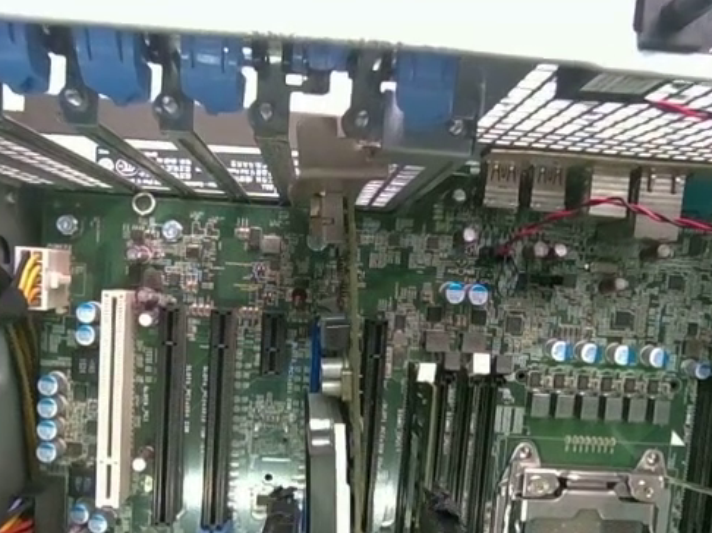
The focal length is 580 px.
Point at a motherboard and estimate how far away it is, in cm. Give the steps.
Pixel: (529, 378)
Endpoints: (41, 437), (705, 410)
Span in the image = sqrt((705 - 41)**2 + (437 - 410)**2) = 665 px
True span ~ 27.5 cm
Depth = focal length * true span / span in the image = 580 * 27.5 / 665 = 24.0 cm
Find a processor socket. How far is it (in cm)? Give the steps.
Pixel: (558, 517)
Endpoints: (492, 509), (669, 521)
Span in the image = sqrt((669 - 492)**2 + (521 - 509)**2) = 177 px
True span ~ 7.9 cm
Depth = focal length * true span / span in the image = 580 * 7.9 / 177 = 25.9 cm
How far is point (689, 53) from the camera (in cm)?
8.5
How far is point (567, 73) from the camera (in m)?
0.101
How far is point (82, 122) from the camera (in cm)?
12.3
